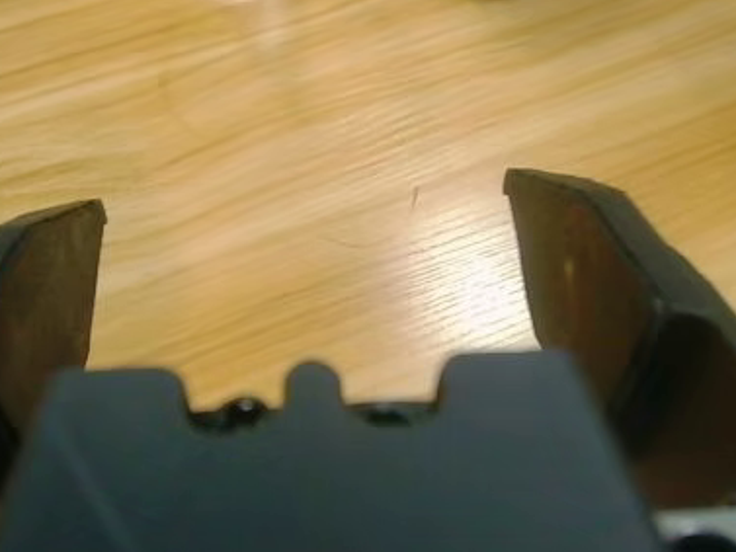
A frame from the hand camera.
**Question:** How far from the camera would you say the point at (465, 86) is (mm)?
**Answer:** The camera is 290 mm from the point at (465, 86).

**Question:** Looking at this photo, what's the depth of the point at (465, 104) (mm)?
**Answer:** Estimated at 289 mm.

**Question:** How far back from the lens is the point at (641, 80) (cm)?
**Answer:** Depth: 31.1 cm.

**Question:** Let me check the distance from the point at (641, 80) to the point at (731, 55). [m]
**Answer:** I get 0.055 m.

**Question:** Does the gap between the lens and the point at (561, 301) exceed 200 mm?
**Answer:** No.

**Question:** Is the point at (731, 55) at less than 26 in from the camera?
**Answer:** Yes.

